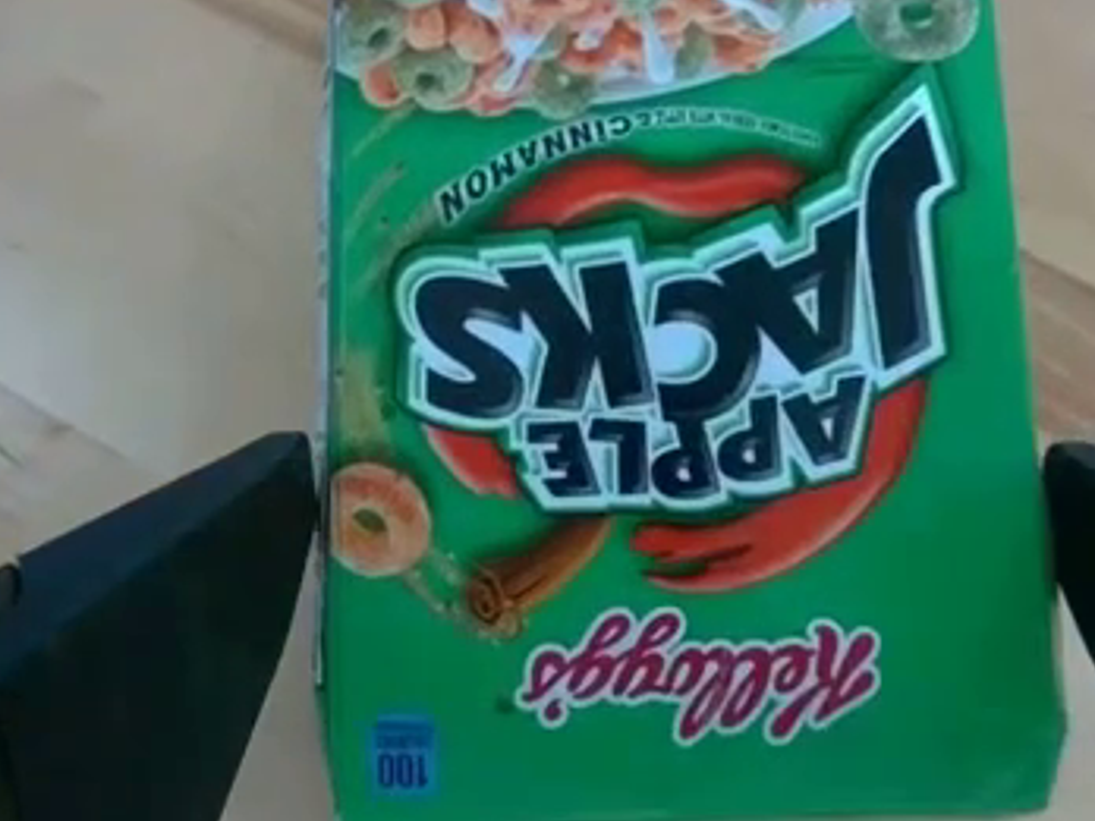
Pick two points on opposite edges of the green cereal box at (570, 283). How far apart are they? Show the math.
Actual size ≈ 7.4 cm
Opposite edges: (327, 296), (1015, 260)
Size in the image = √((1015 - 327)² + (296 - 260)²) = 689 px
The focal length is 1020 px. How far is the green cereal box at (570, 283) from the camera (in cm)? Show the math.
Depth = focal length × actual size / size in the image = 1020 × 7.4 / 689 = 11.0 cm
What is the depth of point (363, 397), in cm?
10.8
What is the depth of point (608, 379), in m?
0.106
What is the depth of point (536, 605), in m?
0.103
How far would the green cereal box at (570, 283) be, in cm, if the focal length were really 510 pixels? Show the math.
Depth = focal length × actual size / size in the image = 510 × 7.4 / 689 = 5.5 cm
